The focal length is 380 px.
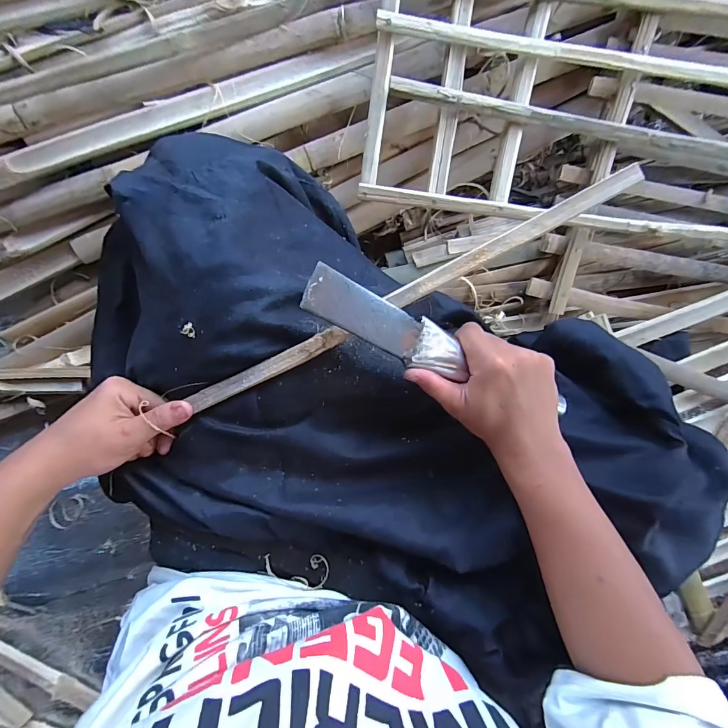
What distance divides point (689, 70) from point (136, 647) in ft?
2.43

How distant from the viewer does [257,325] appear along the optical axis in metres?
0.29

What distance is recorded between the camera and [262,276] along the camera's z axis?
0.30 m

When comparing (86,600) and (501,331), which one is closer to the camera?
(501,331)

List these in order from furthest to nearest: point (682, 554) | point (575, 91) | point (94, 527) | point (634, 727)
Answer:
1. point (94, 527)
2. point (575, 91)
3. point (682, 554)
4. point (634, 727)

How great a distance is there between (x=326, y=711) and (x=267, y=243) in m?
0.32

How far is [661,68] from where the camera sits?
375 mm

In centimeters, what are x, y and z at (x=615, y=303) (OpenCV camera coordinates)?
(31.1, -7.4, 46.3)

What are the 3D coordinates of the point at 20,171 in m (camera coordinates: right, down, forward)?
(-0.370, -0.208, 0.405)

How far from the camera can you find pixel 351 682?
0.23m

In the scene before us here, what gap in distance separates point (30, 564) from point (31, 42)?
625mm

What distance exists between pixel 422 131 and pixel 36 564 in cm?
75.0

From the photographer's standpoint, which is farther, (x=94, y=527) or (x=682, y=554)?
(x=94, y=527)

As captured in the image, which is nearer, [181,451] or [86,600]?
[181,451]

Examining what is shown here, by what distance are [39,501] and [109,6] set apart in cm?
46.6

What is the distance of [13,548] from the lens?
26.9cm

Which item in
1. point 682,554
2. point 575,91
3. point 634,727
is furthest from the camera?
point 575,91

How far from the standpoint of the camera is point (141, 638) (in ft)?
1.03

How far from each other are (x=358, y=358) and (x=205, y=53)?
13.90 inches

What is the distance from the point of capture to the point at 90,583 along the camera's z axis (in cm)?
53.6

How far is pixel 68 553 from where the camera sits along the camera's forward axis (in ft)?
1.71

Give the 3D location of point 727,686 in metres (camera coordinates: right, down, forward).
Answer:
(0.588, 0.522, 0.608)

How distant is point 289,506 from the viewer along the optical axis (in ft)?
1.04
